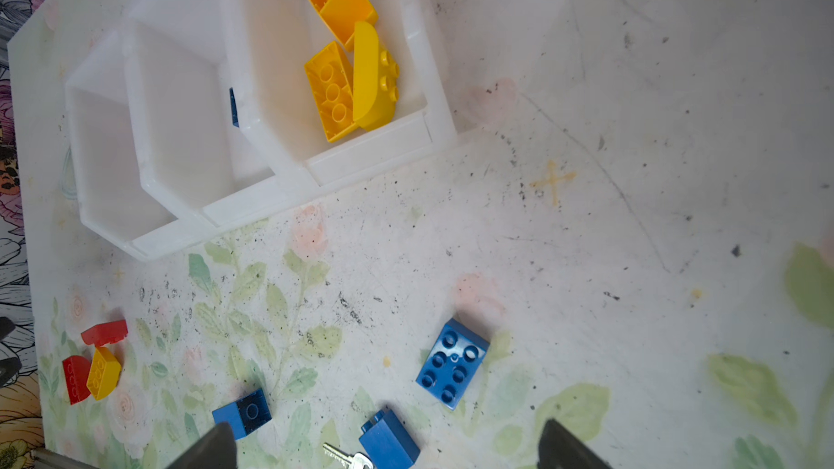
> Are my fingertips within 30 cm of the studded blue lego at (457, 354)?
Options: Yes | No
Yes
